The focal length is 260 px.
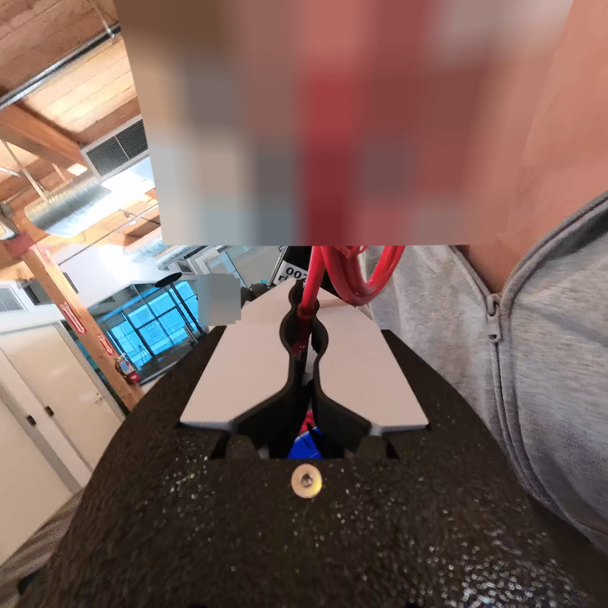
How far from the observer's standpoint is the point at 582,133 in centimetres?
14.2

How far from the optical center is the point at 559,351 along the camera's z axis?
0.476ft

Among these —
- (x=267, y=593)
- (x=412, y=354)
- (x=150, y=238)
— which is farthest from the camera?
(x=150, y=238)

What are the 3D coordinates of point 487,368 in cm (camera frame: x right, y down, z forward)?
(13.8, 4.8, 19.1)

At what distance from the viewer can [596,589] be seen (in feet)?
0.542

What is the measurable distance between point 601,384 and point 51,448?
199.95 inches

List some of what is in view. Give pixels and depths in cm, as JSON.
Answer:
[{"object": "red plug", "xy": [304, 326], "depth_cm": 11.5}]

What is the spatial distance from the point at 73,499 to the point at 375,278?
4938mm

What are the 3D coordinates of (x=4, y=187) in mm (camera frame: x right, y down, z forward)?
(-3299, -1279, 2811)

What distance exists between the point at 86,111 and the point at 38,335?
348.9 cm

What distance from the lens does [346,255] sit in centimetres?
8.6

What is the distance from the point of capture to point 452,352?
230 millimetres

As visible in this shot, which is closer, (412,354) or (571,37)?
(412,354)

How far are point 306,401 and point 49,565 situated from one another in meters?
0.109

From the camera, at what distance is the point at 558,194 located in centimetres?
15.4

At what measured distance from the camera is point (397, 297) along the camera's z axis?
310 millimetres

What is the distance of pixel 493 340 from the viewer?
18.0 cm

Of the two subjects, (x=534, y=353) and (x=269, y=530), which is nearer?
(x=269, y=530)
